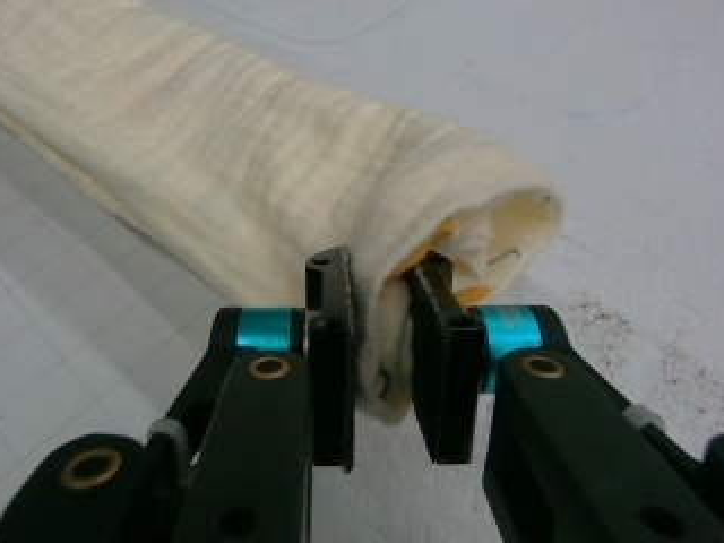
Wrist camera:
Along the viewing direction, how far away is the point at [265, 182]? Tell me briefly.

From the lens, the point at [265, 182] is about 0.126 meters away.

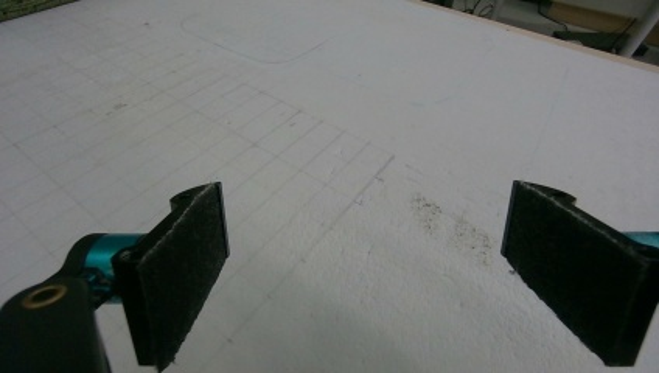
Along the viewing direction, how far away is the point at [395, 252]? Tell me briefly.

From the lens, the point at [395, 252] is about 0.170 meters away.

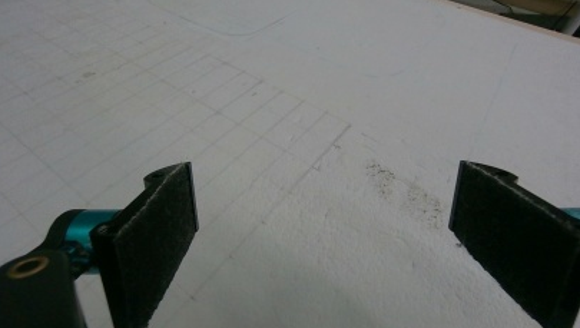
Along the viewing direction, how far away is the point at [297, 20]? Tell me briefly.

From the lens, the point at [297, 20] is about 0.310 meters away.

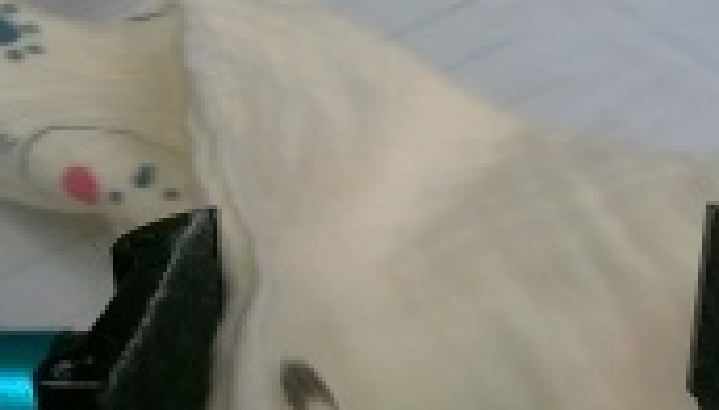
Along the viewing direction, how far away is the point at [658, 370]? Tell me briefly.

From the lens, the point at [658, 370] is about 0.160 meters away.

